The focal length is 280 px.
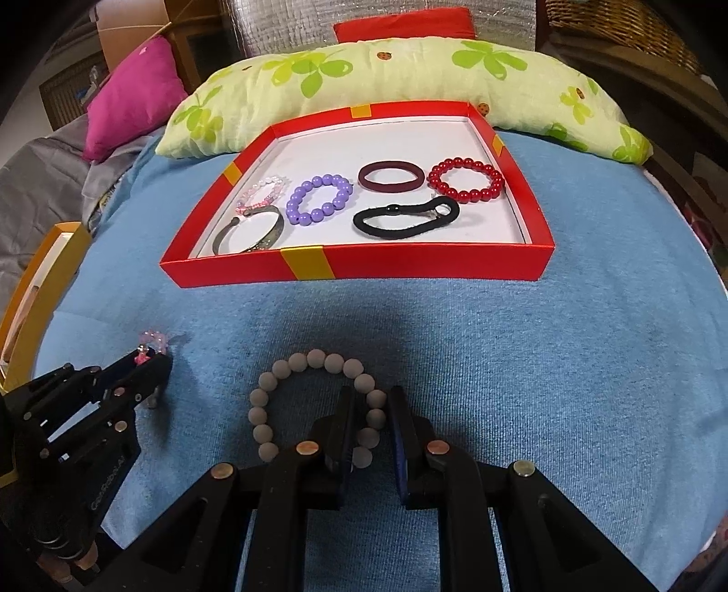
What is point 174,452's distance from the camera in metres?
0.122

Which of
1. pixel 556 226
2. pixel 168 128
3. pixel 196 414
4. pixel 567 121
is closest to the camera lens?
pixel 196 414

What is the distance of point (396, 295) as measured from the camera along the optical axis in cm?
15.5

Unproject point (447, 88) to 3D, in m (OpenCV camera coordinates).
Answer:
(0.096, -0.282, 0.242)

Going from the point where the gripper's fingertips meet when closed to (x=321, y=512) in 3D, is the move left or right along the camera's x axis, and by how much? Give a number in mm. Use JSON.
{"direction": "left", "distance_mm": 22}

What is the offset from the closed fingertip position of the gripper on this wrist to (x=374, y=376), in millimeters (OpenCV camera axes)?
(2, -10, 3)

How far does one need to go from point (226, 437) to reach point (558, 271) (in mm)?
222

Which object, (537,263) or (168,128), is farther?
(168,128)

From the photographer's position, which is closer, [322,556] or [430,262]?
[322,556]

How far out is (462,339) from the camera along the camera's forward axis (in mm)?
135

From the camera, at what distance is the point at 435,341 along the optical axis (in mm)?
137

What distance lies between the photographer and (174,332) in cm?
16.6

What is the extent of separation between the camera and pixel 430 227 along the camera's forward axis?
0.171 metres

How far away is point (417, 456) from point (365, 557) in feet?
0.221

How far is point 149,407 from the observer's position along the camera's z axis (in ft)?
0.447

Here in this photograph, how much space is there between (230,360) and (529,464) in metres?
0.153

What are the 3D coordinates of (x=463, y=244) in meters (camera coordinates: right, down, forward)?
(0.047, -0.038, 0.131)

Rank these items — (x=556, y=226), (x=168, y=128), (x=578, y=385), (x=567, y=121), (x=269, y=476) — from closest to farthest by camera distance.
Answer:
(x=269, y=476), (x=578, y=385), (x=556, y=226), (x=567, y=121), (x=168, y=128)

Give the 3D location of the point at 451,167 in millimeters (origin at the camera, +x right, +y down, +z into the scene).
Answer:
(70, -131, 206)

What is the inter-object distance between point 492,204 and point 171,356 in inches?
10.04

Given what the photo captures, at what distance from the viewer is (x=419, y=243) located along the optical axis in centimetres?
13.3

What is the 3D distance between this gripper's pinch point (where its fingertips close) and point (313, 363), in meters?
0.033

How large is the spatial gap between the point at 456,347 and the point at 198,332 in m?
0.161

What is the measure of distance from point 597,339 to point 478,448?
0.098m

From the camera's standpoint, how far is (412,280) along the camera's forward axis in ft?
0.522

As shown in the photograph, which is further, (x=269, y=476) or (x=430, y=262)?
(x=430, y=262)

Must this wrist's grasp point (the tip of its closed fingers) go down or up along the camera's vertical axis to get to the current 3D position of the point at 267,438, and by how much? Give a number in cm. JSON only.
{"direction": "down", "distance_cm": 1.9}
